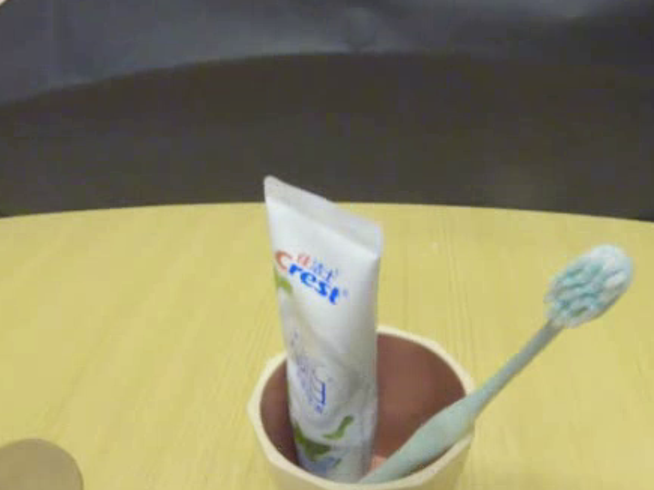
<question>Estimate the distance between the camera and the toothbrush seen at (450, 426).
[A] 10.7 in [B] 5.0 in</question>
<answer>B</answer>
<question>depth of the toothpaste seen at (320, 326)
[A] 3.2 in [B] 5.2 in</question>
<answer>B</answer>
<question>farther from camera: the spot at pixel (454, 230) or the spot at pixel (456, 326)?
[A] the spot at pixel (456, 326) [B] the spot at pixel (454, 230)</question>
<answer>B</answer>
